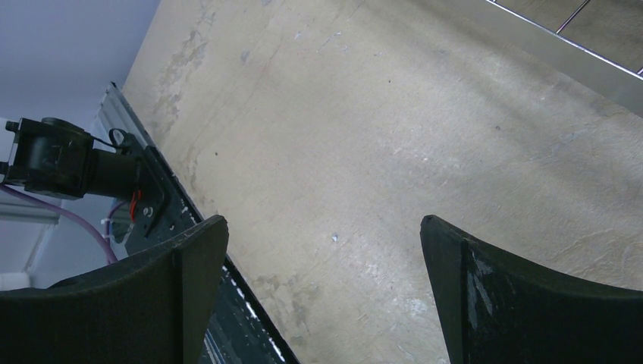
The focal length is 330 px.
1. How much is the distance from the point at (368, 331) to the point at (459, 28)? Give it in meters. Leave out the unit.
0.222
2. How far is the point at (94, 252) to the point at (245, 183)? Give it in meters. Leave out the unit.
0.385
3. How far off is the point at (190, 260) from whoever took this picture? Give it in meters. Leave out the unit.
0.108
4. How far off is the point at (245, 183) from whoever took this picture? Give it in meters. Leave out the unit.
0.343
